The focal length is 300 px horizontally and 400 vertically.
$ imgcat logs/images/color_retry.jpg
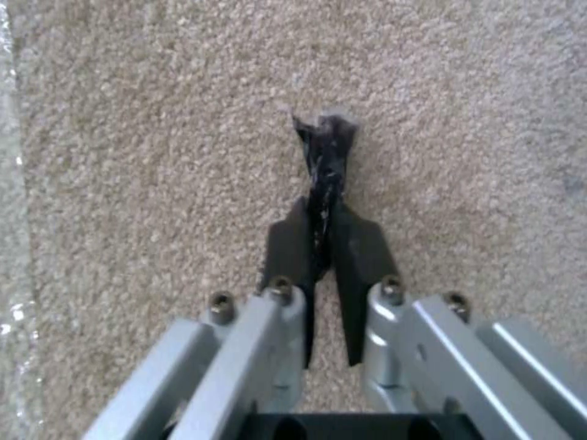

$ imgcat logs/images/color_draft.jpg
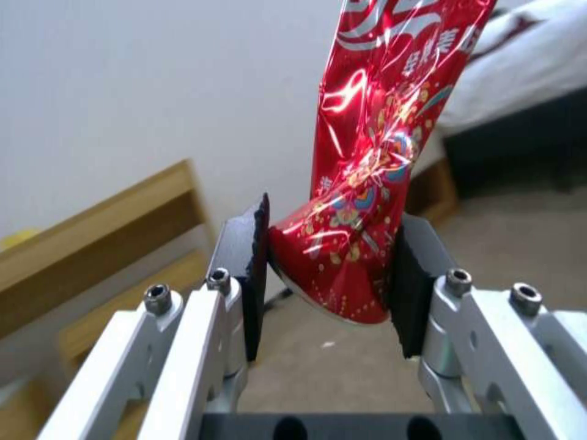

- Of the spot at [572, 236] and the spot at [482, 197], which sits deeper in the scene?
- the spot at [482, 197]
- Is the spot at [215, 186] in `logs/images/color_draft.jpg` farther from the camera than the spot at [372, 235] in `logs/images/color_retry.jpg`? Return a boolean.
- true
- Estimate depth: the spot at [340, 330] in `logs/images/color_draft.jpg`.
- approx. 121.9 cm
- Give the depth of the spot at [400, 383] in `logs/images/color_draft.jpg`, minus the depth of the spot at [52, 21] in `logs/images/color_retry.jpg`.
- 70.1 cm
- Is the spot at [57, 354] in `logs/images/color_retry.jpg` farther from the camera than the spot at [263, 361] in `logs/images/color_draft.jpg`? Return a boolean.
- false
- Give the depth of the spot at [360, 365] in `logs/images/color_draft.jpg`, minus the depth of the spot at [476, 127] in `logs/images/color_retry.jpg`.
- 84.1 cm
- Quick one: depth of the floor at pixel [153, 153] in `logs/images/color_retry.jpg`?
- approx. 12.7 cm
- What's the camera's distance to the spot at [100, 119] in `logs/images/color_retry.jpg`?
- approx. 12.7 cm
